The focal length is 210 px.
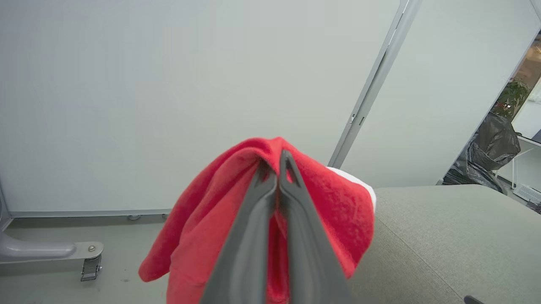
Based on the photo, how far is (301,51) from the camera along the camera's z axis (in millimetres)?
559

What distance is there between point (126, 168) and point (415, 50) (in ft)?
3.25

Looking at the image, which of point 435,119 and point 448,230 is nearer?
point 448,230

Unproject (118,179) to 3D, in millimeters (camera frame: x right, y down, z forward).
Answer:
(-405, 94, 534)

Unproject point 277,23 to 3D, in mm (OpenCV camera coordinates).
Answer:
(14, -295, 498)

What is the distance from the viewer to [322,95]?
26.11 inches

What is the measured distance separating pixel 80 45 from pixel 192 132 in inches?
11.22

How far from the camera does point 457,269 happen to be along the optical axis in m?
0.38

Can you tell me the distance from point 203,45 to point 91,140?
344 millimetres

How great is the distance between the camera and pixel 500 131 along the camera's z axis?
48.56 inches

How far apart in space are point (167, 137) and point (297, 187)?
1.749 feet

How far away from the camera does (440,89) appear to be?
0.88m

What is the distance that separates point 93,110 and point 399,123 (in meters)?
1.05

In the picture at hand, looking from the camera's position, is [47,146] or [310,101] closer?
[47,146]

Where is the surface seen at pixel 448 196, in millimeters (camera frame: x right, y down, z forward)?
(590, 174, 666)

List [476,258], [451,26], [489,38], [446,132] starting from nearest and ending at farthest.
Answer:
[476,258]
[451,26]
[489,38]
[446,132]

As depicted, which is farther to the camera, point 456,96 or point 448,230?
point 456,96

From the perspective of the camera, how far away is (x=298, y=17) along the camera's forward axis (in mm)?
510

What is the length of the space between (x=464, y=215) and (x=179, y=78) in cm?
84.1

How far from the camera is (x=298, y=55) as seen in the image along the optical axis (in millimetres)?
561

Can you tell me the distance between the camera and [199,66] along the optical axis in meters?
0.48

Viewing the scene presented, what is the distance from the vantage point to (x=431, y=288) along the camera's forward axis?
0.37 meters

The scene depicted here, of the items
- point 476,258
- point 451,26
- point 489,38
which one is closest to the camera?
point 476,258
